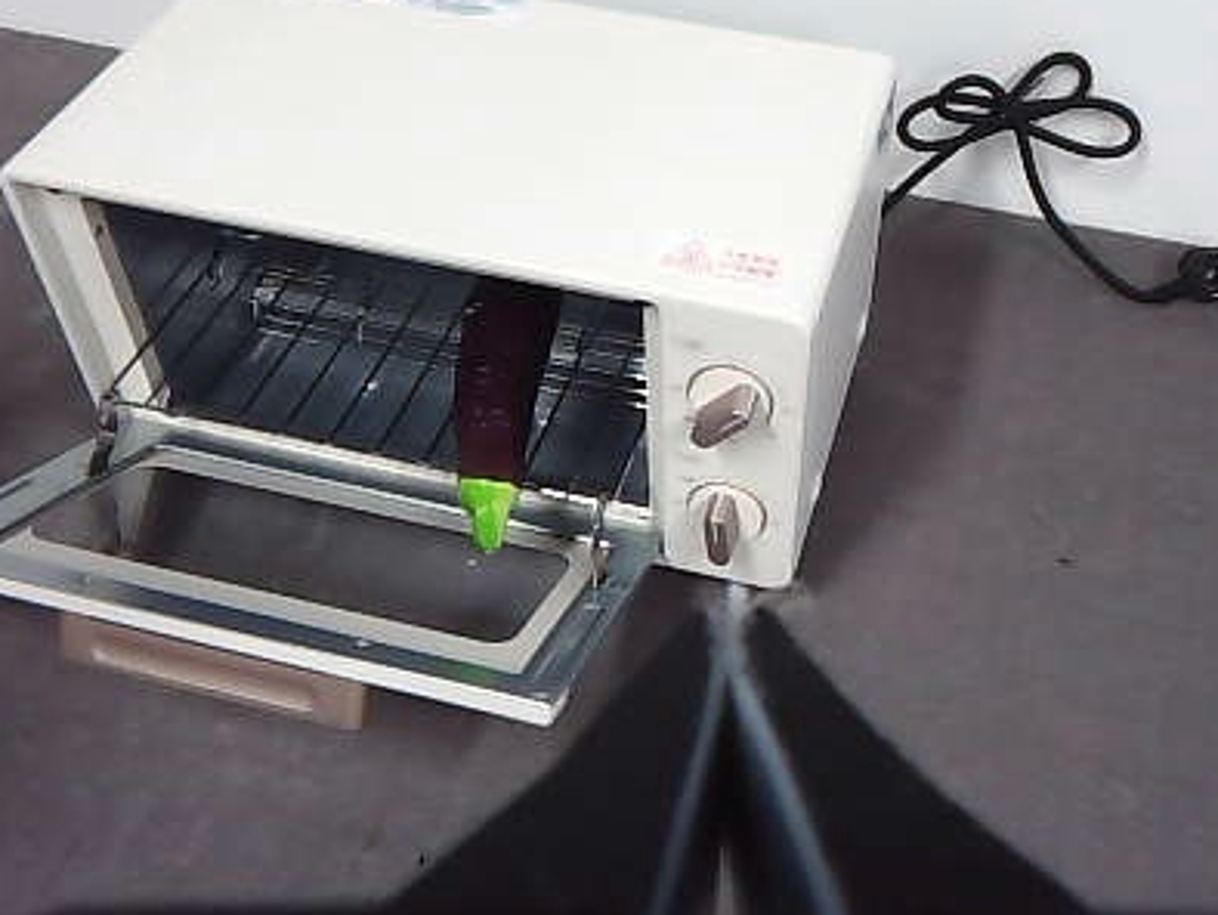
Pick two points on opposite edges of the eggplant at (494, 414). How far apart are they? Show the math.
Real size ≈ 3.7 cm
Edges: (453, 406), (532, 423)
Apparent size = √((532 - 453)² + (423 - 406)²) = 81 px
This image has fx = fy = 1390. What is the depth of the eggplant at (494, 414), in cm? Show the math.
Depth = focal length × real size / apparent size = 1390 × 3.7 / 81 = 63.5 cm
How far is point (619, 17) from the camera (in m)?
0.712
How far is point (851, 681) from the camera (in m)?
0.672
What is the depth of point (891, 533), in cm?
74.0
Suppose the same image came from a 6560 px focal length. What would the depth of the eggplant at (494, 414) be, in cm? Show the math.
Depth = focal length × real size / apparent size = 6560 × 3.7 / 81 = 299.7 cm
